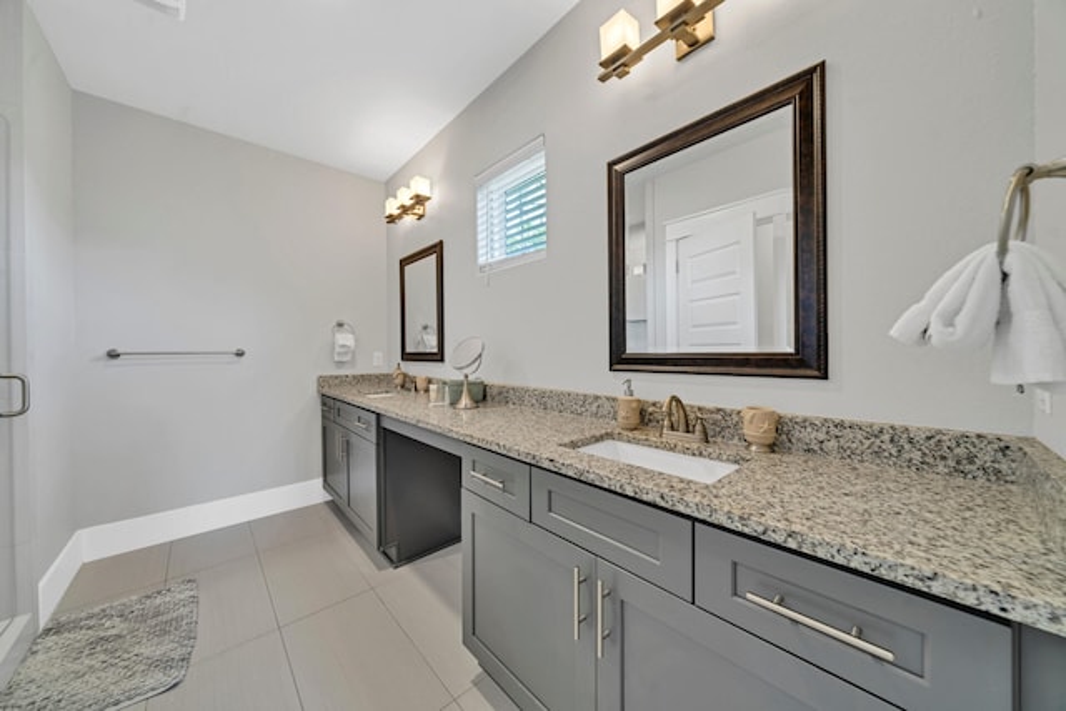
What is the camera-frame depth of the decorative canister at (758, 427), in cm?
109.5
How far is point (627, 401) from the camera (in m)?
1.393
